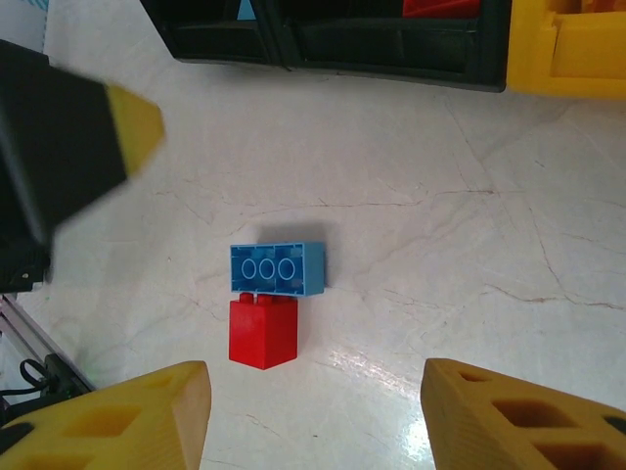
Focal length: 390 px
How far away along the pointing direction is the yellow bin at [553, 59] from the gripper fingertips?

About 8.2 cm.

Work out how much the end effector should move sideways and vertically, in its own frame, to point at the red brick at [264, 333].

2.8 cm left; 8.1 cm down.

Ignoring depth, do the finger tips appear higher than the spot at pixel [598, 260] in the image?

No.

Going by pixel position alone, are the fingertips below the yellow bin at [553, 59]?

Yes.

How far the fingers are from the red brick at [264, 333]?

About 14.1 cm.

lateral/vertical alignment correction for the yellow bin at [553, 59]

8.5 cm right; 6.9 cm up.

